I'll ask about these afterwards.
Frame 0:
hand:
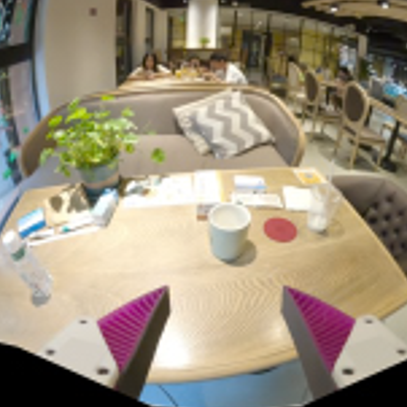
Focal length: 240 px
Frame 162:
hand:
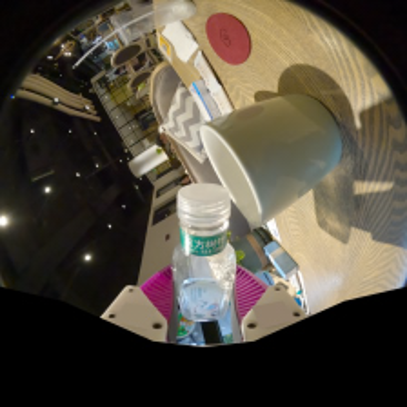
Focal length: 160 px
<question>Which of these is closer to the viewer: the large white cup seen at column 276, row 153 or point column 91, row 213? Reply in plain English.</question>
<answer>Comparing the large white cup seen at column 276, row 153 with point column 91, row 213, the nearer to the camera is the large white cup seen at column 276, row 153.</answer>
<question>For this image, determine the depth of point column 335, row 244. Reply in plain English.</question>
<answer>Along the camera's viewing axis, point column 335, row 244 is 0.15m out.</answer>
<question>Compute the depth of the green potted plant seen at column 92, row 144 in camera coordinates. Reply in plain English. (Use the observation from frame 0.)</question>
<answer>From where the picture was taken, the green potted plant seen at column 92, row 144 is about 0.57m away.</answer>
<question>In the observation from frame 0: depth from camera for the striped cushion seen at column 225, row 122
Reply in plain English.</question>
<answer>The depth at the striped cushion seen at column 225, row 122 is 1.35m.</answer>
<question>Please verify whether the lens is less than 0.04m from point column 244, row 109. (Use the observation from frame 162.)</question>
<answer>Nope.</answer>
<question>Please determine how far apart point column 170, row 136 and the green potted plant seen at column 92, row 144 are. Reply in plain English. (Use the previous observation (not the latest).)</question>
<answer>Measured in 3D, the distance from point column 170, row 136 to the green potted plant seen at column 92, row 144 is 1.03m.</answer>
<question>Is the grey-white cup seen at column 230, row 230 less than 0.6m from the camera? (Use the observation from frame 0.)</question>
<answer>Yep.</answer>
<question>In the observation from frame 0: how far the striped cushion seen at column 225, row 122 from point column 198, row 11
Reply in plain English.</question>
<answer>The segment joining the striped cushion seen at column 225, row 122 and point column 198, row 11 has a length of 4.41m.</answer>
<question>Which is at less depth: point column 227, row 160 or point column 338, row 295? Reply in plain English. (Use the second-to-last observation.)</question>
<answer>Of point column 338, row 295 and point column 227, row 160, the one nearer the lens is point column 338, row 295.</answer>
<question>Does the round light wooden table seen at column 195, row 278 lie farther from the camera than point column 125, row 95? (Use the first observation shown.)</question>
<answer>Nope.</answer>
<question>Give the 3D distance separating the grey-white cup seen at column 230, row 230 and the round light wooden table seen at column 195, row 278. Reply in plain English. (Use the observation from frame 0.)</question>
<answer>The straight-line distance between the grey-white cup seen at column 230, row 230 and the round light wooden table seen at column 195, row 278 is 0.13m.</answer>
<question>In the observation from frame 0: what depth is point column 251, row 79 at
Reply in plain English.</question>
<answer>In camera coordinates, point column 251, row 79 has a depth of 5.42m.</answer>
